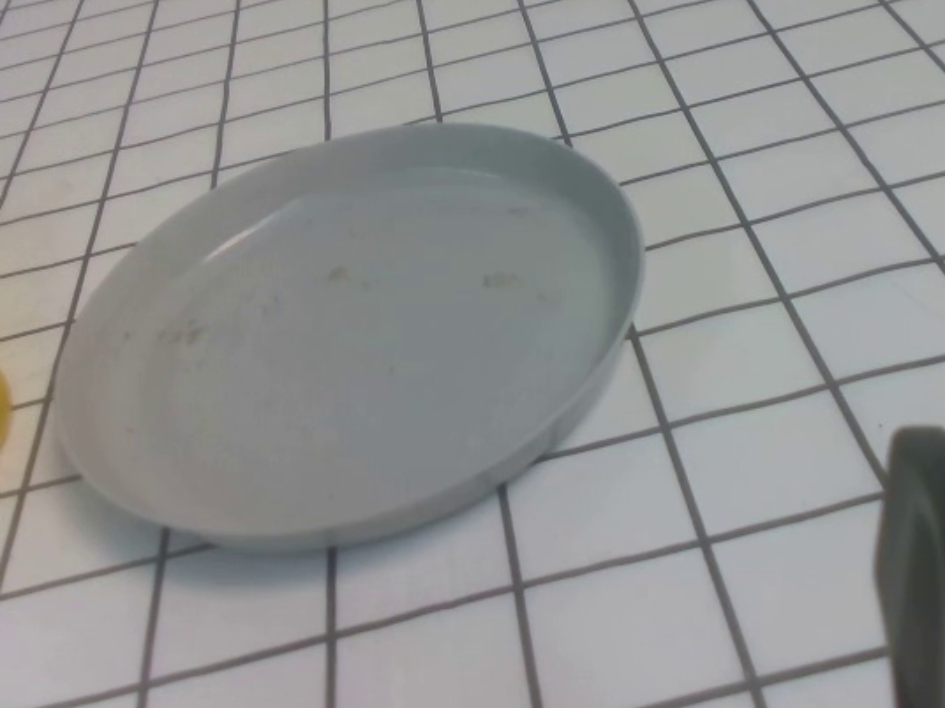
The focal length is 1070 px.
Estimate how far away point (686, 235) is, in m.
0.37
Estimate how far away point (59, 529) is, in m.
0.32
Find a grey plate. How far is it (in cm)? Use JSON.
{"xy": [349, 340], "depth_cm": 35.4}
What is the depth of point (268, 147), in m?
0.46
